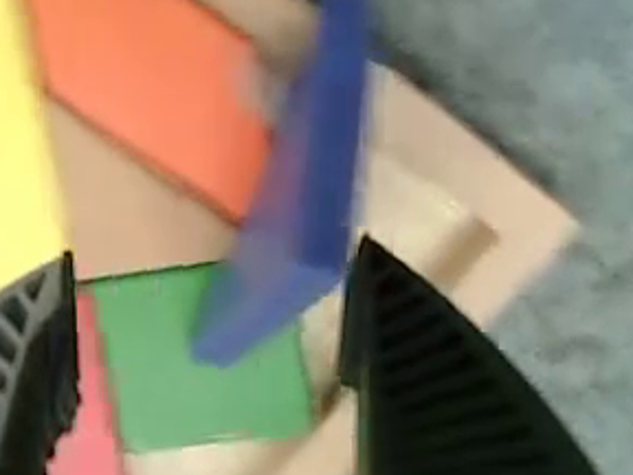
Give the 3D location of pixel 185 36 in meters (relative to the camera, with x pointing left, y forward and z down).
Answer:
(0.019, 0.144, -0.029)

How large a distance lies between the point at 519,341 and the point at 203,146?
6.6cm

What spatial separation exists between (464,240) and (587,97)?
29 millimetres

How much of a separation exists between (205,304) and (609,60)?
0.07 m

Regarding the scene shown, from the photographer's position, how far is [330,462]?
186 mm

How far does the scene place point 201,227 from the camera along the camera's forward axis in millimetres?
161

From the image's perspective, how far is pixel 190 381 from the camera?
175 mm

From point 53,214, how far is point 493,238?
0.07 m

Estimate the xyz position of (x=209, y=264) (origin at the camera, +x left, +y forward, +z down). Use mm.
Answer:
(17, 165, 5)

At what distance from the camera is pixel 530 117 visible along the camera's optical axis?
15.9 centimetres

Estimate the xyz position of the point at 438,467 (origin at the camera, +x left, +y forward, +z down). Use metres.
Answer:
(-0.010, 0.094, 0.020)

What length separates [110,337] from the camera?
16.9 centimetres

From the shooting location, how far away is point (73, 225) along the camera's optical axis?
0.16 metres

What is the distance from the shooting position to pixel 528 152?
16.2cm

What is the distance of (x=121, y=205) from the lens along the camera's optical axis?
0.518ft

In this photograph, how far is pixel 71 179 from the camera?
155mm

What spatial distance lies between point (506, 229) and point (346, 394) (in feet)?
0.13
